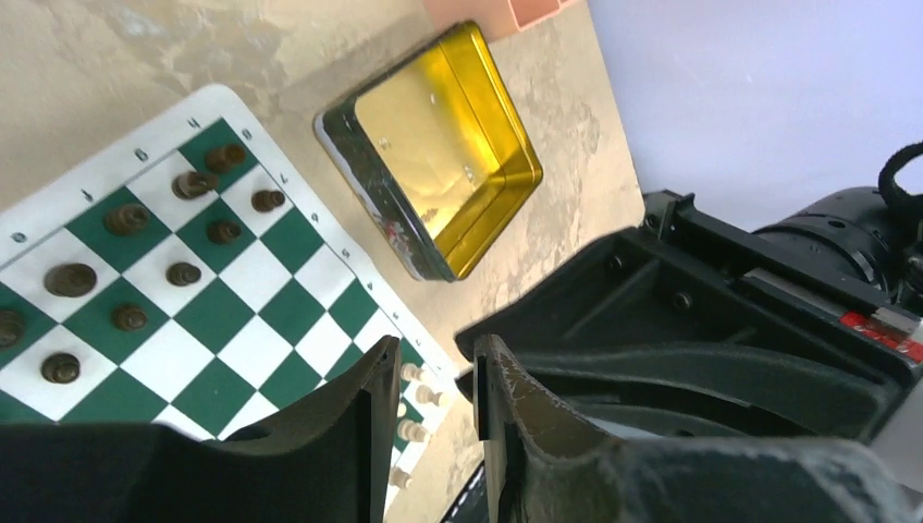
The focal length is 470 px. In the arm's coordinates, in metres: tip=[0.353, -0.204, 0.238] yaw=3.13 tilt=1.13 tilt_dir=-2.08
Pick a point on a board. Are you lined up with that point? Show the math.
Board: pixel (250, 326)
Going straight down, the gripper lands at: (211, 324)
Gap right in the picture ≈ 0.025 m
Gap up in the picture ≈ -0.003 m
Picture right, in the arm's axes = (cos(yaw), sin(yaw)) = (cos(3.13), sin(3.13)) = (-1.000, 0.012)
Picture up, in the arm's axes = (-sin(yaw), cos(yaw)) = (-0.012, -1.000)
Move = gap right × picture right + gap up × picture up = 0.025 × (-1.000, 0.012) + (-0.003) × (-0.012, -1.000) = (-0.025, 0.003) m
New position = tip + move = (0.353, -0.204) + (-0.025, 0.003) = (0.328, -0.201) m
Distance to move = √((-0.025)² + 0.003²) = 0.025 m
Lined up (within 0.02 m)? 0.025 ≥ 0.02, so no
